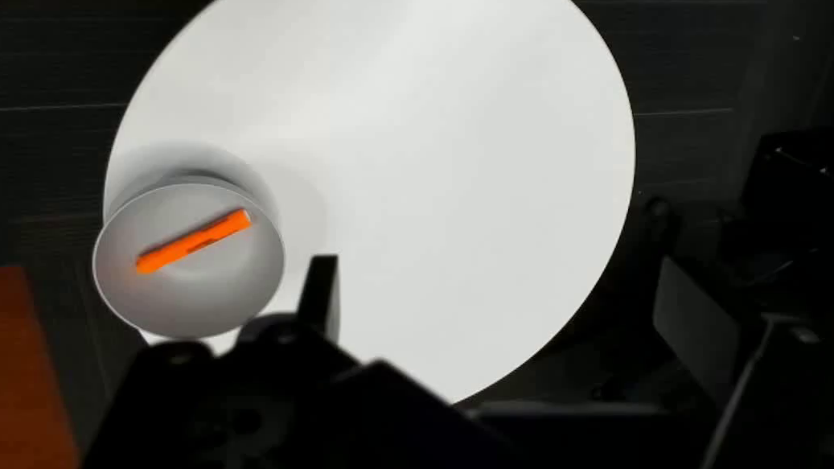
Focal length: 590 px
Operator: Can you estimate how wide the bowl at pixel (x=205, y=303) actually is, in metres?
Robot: 0.166
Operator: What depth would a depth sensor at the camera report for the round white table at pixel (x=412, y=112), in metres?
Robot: 0.610
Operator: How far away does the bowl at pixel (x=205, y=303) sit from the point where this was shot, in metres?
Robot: 0.612
